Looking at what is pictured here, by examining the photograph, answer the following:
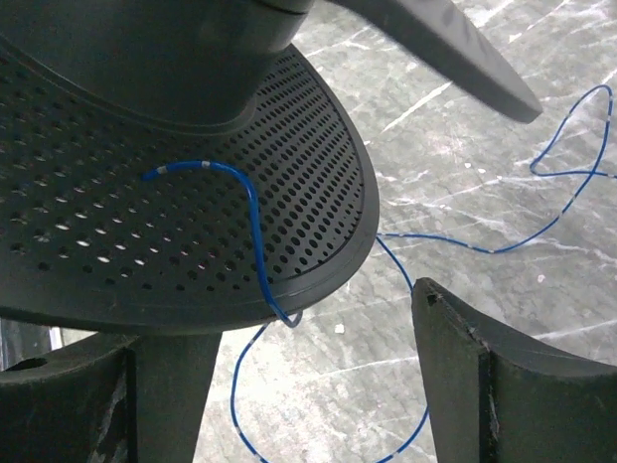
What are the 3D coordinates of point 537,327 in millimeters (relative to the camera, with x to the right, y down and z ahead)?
(134, 56, 243)

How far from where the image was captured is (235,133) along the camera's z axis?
123 millimetres

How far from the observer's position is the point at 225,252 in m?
0.095

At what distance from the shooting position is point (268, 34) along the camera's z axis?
0.108 meters

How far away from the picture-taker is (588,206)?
25.6 cm

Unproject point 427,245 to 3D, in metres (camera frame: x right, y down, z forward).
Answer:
(0.081, 0.010, 0.289)

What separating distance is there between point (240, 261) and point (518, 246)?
0.735 ft

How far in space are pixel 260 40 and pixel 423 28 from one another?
55mm

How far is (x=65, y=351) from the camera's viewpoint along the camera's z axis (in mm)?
88

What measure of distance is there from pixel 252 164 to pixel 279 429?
0.220 m

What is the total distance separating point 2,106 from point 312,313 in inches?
9.57

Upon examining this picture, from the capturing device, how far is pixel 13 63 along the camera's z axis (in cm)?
9.1

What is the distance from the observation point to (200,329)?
0.083 meters

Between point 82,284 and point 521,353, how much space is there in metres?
0.078

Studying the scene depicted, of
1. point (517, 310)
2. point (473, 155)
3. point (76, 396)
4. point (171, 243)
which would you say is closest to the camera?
point (76, 396)

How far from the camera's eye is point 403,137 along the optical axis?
331 millimetres

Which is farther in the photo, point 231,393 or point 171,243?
point 231,393

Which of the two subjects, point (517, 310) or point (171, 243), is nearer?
point (171, 243)

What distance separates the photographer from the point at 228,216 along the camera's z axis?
0.103 meters

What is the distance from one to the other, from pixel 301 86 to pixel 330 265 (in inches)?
3.31

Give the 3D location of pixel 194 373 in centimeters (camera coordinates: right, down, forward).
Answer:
(-3.0, 3.7, 11.6)

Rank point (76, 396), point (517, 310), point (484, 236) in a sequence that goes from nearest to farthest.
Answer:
point (76, 396) → point (517, 310) → point (484, 236)

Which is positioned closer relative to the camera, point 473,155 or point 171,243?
point 171,243
